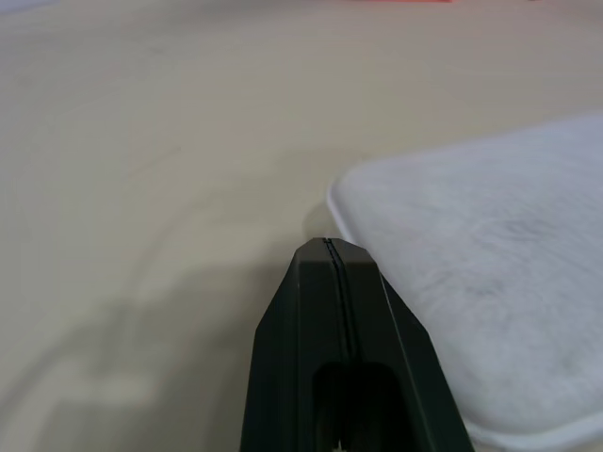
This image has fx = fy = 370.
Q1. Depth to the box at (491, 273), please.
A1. 9.6cm.

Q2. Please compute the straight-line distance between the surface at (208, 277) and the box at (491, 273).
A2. 9.0cm.

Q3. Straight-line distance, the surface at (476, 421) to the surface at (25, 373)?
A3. 12.6cm.

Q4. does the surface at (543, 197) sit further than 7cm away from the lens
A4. Yes.

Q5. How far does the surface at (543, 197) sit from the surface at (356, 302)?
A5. 9.0cm.

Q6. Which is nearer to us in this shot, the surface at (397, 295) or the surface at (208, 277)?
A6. The surface at (397, 295).

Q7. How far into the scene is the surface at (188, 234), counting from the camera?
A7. 14.8cm.

